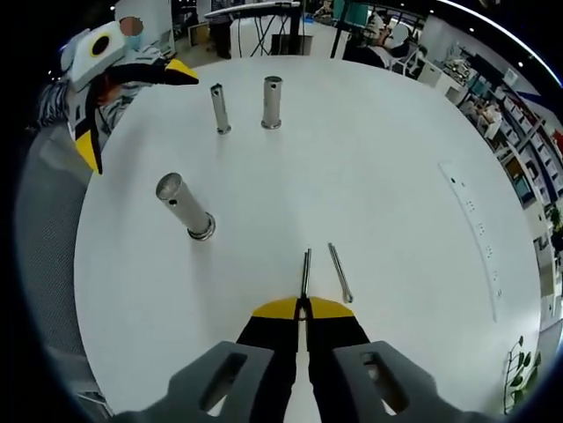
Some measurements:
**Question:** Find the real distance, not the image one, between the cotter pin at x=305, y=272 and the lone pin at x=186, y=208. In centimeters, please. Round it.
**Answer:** approx. 10 cm

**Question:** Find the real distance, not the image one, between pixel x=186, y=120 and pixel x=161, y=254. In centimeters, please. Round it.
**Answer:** approx. 20 cm

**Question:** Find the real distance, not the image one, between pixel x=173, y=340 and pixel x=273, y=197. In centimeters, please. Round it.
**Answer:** approx. 16 cm

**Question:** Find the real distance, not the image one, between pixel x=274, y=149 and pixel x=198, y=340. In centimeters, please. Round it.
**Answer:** approx. 20 cm

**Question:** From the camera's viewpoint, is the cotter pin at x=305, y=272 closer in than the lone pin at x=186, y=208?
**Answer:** no

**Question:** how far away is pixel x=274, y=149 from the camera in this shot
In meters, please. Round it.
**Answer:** approx. 0.20 m

